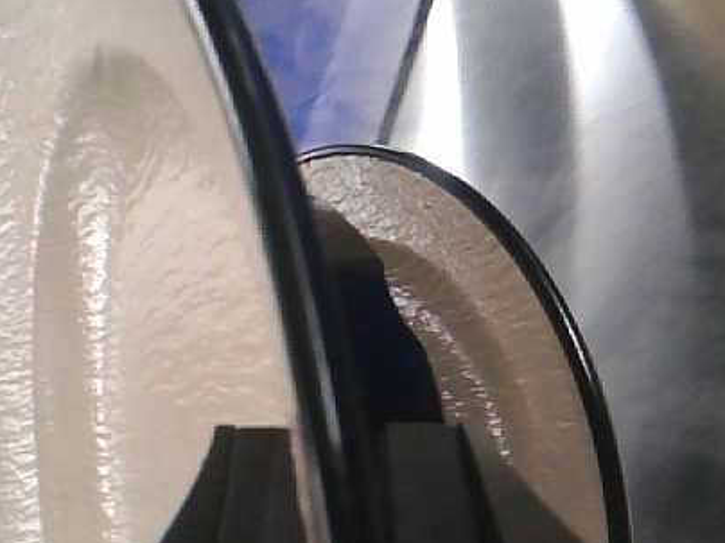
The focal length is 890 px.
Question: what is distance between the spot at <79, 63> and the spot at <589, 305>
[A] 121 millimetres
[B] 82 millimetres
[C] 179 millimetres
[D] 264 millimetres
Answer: D

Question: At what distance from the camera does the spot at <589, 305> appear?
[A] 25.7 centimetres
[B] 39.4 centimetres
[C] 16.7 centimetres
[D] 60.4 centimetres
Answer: B

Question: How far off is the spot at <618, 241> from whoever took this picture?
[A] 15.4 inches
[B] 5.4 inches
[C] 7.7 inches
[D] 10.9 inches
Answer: A

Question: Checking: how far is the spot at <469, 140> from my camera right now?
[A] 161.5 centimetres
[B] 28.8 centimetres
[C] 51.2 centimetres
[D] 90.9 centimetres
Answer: C

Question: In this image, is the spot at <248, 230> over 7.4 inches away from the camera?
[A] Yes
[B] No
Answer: B

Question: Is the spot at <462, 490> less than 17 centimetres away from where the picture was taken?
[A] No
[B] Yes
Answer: B

